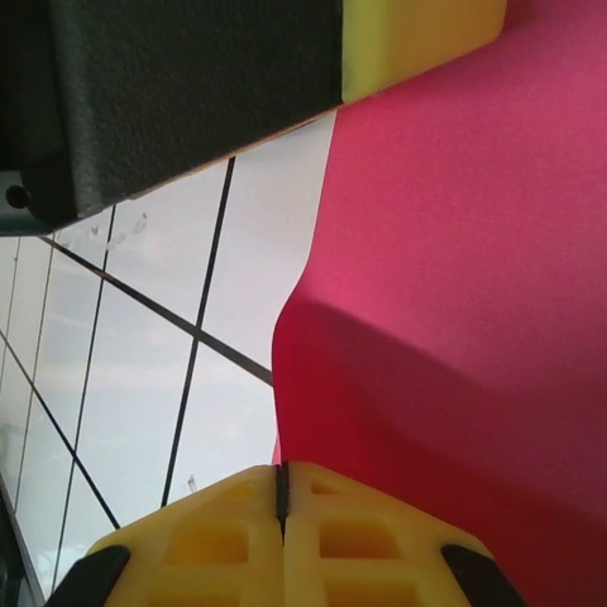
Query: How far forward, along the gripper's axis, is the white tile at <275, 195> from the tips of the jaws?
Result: about 79 millimetres
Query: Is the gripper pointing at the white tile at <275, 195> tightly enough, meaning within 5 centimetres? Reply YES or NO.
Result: YES
